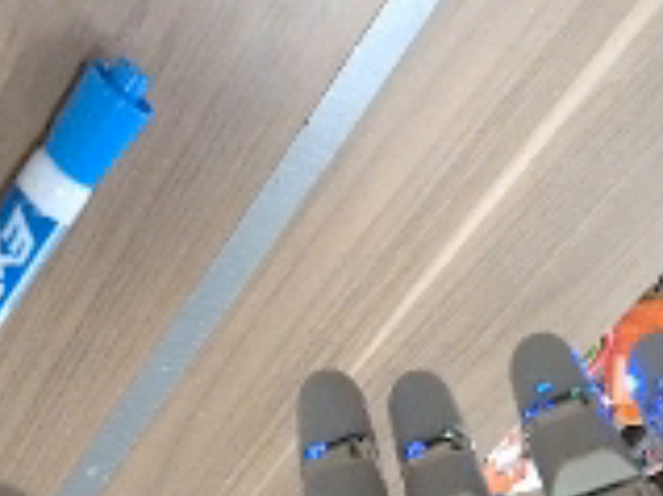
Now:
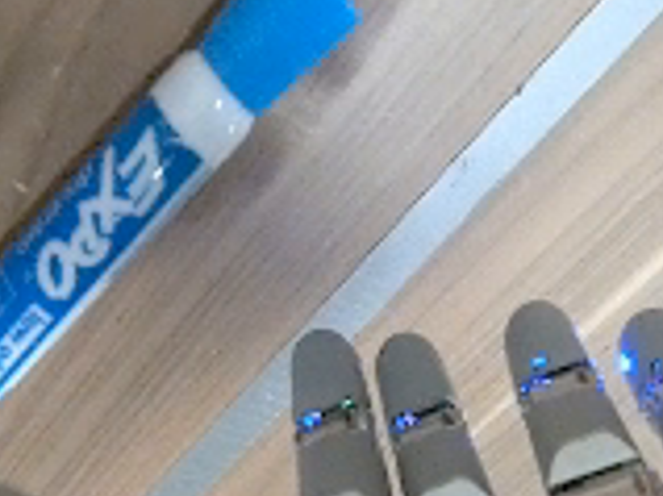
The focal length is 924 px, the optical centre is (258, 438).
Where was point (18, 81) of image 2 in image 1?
out of view
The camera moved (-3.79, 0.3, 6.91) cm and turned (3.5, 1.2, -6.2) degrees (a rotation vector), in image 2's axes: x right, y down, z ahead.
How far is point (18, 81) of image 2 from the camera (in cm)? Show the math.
Match in image 1: out of view, so can't triangulate
Depth by eye ≈ 14.7 cm
